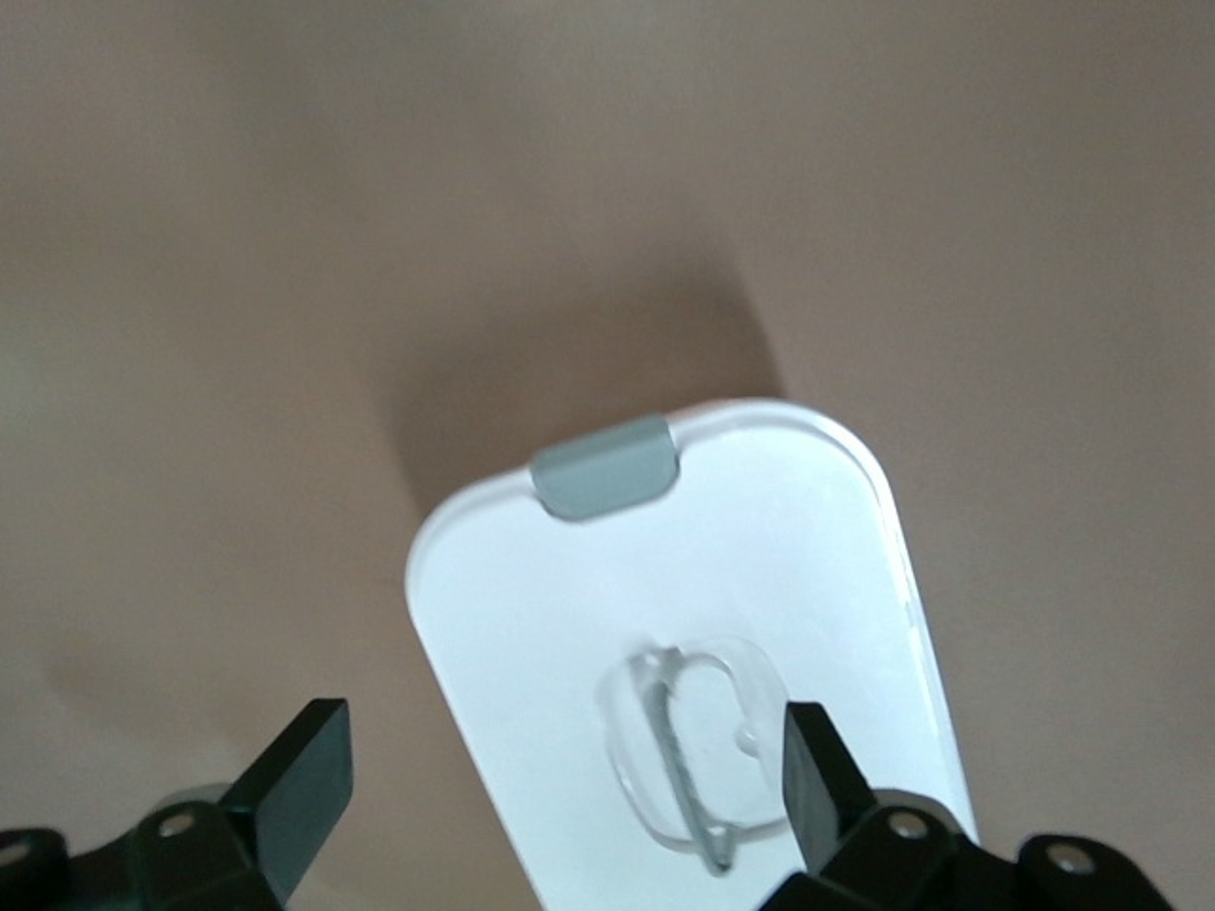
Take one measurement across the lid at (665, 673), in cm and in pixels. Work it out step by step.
True size ≈ 23.6 cm
Edge pixels: (465, 740), (916, 590)
Apparent size = √((916 - 465)² + (740 - 590)²) = 475 px
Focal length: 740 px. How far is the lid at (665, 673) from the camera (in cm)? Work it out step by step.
Distance = focal length × true size / apparent size = 740 × 23.6 / 475 = 36.8 cm
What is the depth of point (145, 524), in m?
0.52
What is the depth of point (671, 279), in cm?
45.5
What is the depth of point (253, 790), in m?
0.12
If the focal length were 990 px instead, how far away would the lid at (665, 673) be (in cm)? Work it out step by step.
Distance = focal length × true size / apparent size = 990 × 23.6 / 475 = 49.2 cm
